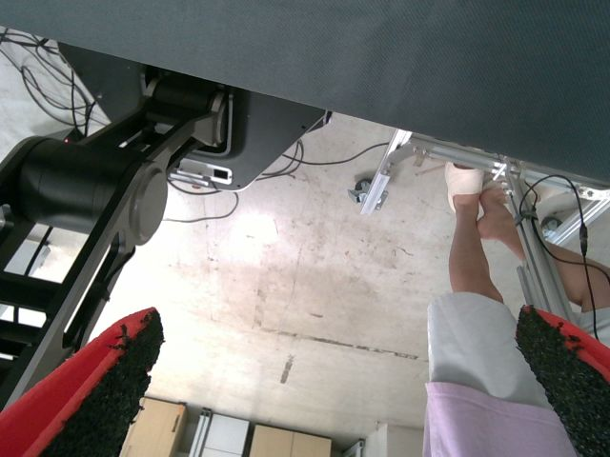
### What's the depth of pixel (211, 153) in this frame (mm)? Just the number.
907

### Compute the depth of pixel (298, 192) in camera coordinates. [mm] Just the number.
1480

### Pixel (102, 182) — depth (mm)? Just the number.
461

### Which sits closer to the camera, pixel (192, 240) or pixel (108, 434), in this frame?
pixel (108, 434)

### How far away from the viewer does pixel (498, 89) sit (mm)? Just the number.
174

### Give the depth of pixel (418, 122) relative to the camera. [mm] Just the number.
192

